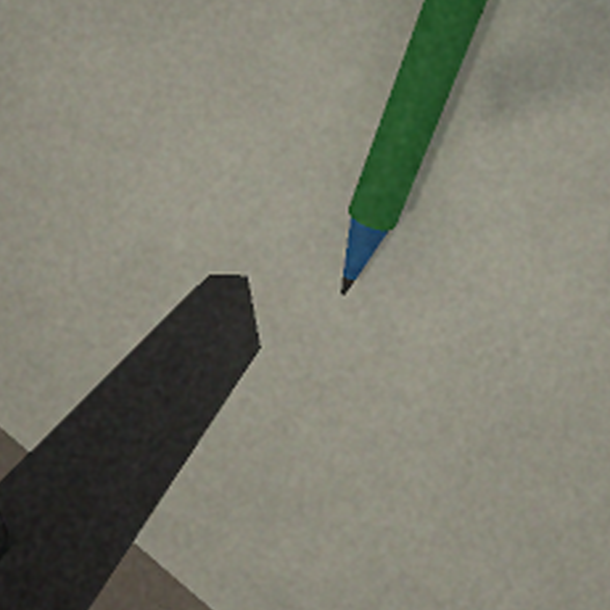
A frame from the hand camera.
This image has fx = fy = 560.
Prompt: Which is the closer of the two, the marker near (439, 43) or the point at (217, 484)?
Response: When the marker near (439, 43) and the point at (217, 484) are compared by distance to the camera, the closer is the marker near (439, 43).

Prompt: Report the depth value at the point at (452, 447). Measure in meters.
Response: The depth of the point at (452, 447) is 0.233 m.

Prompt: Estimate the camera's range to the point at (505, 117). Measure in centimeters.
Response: Along the camera's viewing axis, the point at (505, 117) is 16.1 cm out.

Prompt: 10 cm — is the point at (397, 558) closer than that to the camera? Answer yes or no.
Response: no

